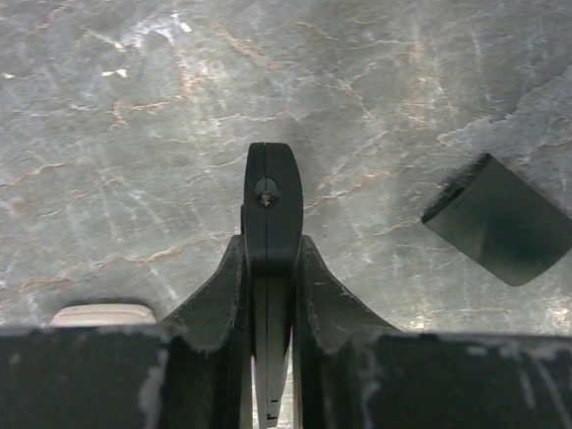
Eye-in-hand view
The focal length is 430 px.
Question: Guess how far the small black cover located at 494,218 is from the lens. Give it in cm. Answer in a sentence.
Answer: The small black cover located at 494,218 has a depth from the camera of 17.6 cm.

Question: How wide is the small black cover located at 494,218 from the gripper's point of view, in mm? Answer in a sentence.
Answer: From the image, the width of the small black cover located at 494,218 is estimated at 38 mm.

